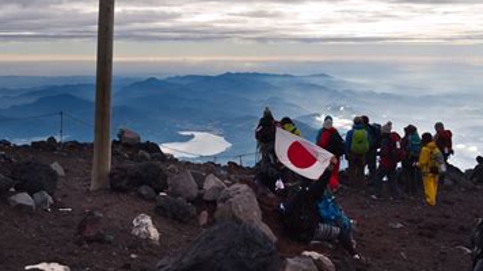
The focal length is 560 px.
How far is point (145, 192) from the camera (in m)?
10.055
